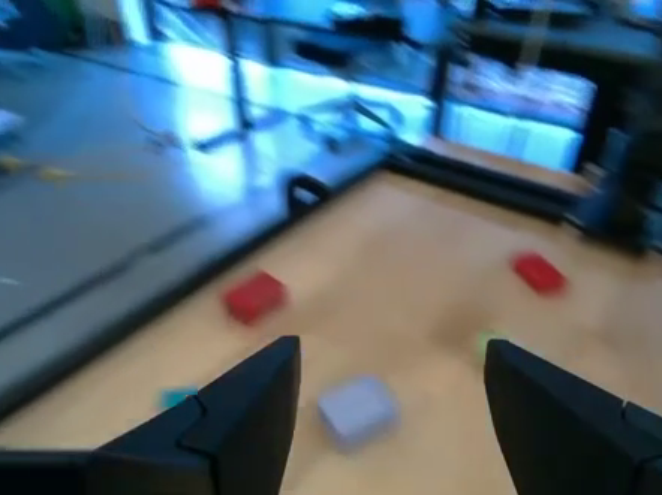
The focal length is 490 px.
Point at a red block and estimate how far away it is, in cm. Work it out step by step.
Pixel: (256, 298)
Edges: (229, 313), (280, 282)
Apparent span = sqrt((280 - 229)^2 + (313 - 282)^2) = 60 px
Real span: about 6.3 cm
Distance = focal length * real span / apparent span = 490 * 6.3 / 60 = 51.5 cm
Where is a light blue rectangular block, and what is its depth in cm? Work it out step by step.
Pixel: (357, 406)
Edges: (328, 427), (390, 393)
Apparent span = sqrt((390 - 328)^2 + (427 - 393)^2) = 71 px
Real span: about 6.0 cm
Distance = focal length * real span / apparent span = 490 * 6.0 / 71 = 41.4 cm
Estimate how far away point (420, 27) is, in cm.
192.8
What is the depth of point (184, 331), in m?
0.505
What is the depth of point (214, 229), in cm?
223.3
